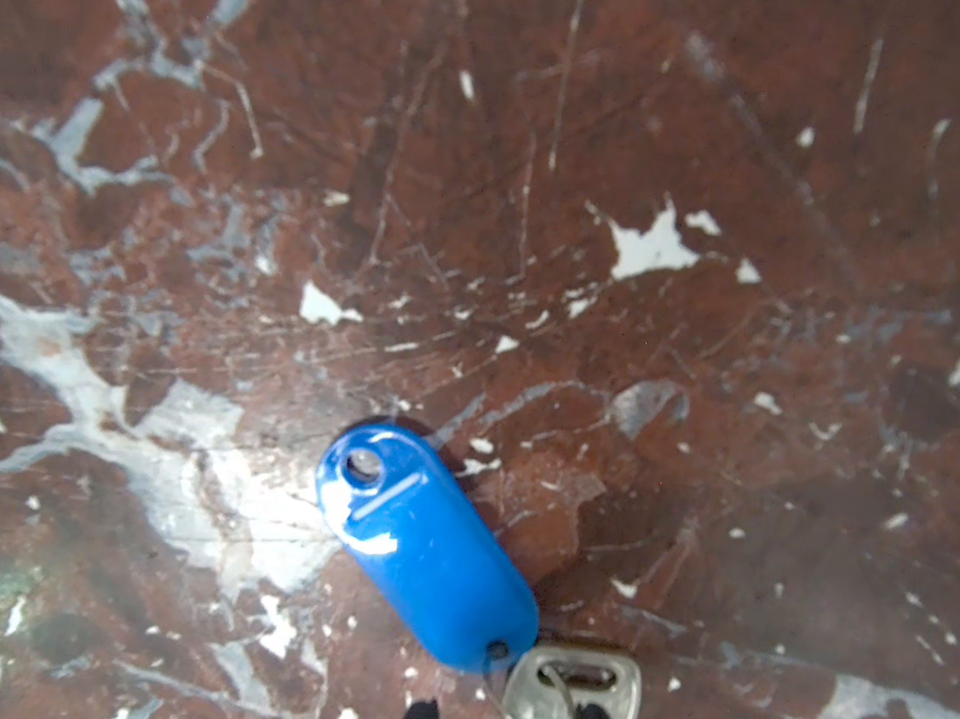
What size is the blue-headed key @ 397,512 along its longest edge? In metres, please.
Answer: 0.047 metres
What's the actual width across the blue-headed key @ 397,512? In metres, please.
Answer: 0.021 metres
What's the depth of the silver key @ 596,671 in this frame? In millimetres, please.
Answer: 106 millimetres
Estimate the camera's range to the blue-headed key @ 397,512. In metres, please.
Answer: 0.094 metres
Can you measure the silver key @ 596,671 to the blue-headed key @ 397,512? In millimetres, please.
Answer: 47 millimetres
